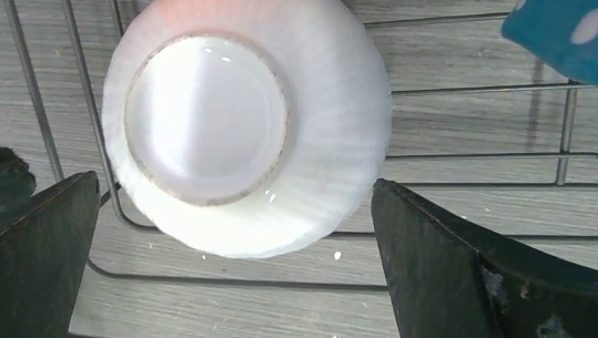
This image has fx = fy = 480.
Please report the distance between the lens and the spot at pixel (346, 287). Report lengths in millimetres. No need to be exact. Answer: 291mm
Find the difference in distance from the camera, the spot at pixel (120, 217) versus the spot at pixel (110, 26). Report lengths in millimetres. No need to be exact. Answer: 54mm
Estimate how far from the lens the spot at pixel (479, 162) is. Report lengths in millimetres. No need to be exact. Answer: 245mm
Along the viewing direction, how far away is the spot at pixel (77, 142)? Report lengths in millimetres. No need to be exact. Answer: 268mm
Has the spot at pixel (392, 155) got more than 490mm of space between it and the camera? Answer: no
